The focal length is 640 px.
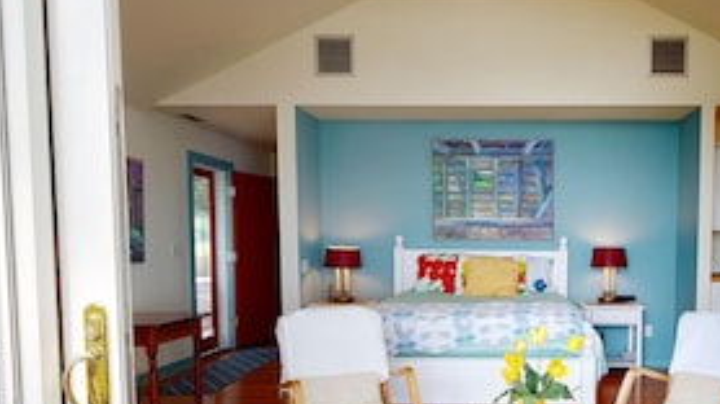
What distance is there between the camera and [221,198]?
7443 millimetres

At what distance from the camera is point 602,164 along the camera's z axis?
592cm

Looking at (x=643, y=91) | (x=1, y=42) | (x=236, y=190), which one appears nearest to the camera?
(x=1, y=42)

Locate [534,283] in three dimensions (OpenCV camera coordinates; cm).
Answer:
(171, 78, 587)

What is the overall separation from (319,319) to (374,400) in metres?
0.52

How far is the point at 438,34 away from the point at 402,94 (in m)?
0.58

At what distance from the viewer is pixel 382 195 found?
641 cm

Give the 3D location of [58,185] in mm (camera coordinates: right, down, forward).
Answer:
(-600, -20, 1538)

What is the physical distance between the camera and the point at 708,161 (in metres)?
4.87

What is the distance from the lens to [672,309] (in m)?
5.62

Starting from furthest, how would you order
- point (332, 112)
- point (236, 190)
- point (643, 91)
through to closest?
1. point (236, 190)
2. point (332, 112)
3. point (643, 91)

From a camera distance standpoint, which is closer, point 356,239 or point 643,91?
point 643,91

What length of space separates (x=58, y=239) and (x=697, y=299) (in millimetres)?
4774

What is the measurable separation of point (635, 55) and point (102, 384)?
4.90 m

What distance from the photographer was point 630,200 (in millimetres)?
5820

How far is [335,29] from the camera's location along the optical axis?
5.73 m

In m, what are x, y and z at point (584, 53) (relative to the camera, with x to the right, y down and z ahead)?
(1.91, -1.24, 5.23)

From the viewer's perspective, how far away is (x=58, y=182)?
154 cm

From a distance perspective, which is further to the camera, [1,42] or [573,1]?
[573,1]

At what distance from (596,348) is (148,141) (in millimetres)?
4144

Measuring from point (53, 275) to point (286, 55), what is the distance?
453 cm

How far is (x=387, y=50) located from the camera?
18.6ft
